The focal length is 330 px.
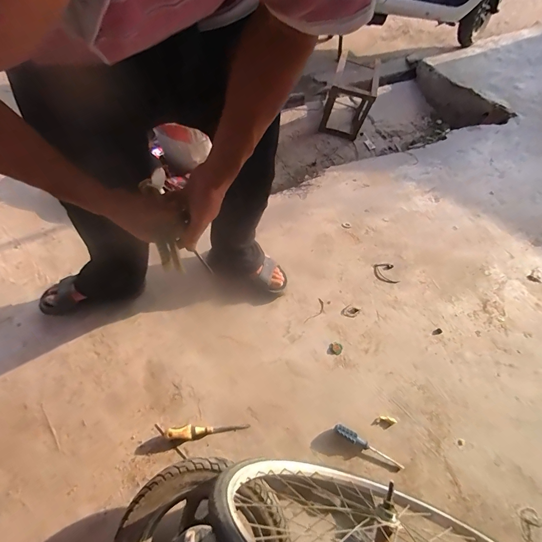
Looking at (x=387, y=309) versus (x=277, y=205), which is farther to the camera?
(x=277, y=205)

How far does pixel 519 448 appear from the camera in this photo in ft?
2.938

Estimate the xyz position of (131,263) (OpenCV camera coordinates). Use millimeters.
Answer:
(-446, -24, 1054)

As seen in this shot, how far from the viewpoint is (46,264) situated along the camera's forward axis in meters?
1.205

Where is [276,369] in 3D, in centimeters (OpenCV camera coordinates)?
(1.6, 28.9, 96.7)

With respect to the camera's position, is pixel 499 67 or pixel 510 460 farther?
pixel 499 67

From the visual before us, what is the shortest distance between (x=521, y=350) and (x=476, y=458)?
0.387m

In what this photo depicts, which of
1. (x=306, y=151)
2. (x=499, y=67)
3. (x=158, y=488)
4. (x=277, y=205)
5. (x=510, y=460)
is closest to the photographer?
(x=158, y=488)

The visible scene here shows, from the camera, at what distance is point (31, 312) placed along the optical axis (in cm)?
100.6

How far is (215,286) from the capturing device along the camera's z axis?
1.071 meters

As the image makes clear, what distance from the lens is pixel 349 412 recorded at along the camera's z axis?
91.9 cm

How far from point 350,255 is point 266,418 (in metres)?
0.609

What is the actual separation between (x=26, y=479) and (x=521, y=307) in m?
1.531

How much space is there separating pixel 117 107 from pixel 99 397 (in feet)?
2.388

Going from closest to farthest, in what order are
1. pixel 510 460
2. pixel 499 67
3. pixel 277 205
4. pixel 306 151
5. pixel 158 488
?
pixel 158 488 → pixel 510 460 → pixel 277 205 → pixel 306 151 → pixel 499 67

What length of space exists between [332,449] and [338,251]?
2.062 feet

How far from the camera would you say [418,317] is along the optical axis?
1.070m

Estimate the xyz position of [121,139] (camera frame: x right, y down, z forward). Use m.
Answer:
(-0.288, -0.253, 0.636)

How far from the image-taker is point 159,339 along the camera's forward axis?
38.09 inches

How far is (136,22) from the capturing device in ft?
0.811

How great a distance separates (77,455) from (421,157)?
1.703 m

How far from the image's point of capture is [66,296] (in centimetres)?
103.2

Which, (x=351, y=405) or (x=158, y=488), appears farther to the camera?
(x=351, y=405)
